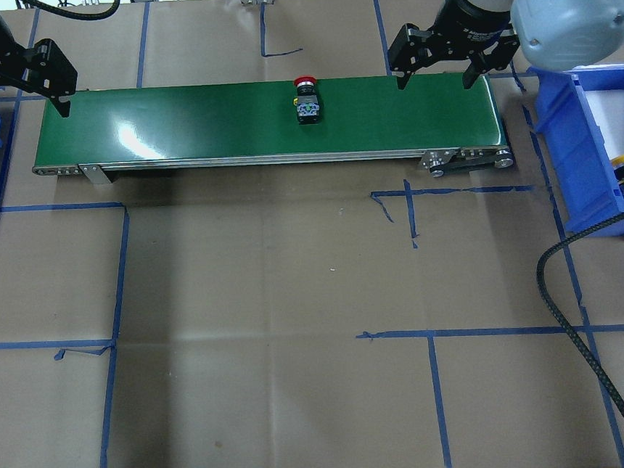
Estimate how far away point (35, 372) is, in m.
0.781
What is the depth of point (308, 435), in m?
0.723
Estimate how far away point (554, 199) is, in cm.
85.8
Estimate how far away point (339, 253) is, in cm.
83.6
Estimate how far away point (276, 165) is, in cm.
90.8
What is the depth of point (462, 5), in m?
0.545
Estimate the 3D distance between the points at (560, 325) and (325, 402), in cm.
38.0
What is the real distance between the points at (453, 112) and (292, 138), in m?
0.277
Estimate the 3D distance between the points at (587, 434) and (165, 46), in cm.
97.4
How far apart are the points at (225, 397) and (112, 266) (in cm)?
28.4
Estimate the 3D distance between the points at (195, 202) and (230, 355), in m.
0.269
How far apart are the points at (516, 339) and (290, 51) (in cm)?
65.3
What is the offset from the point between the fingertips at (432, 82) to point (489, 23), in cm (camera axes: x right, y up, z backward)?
0.5, 2.3, 16.1
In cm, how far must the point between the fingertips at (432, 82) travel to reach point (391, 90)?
18.2
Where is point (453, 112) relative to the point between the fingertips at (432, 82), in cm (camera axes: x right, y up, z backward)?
9.4, -1.1, -16.2
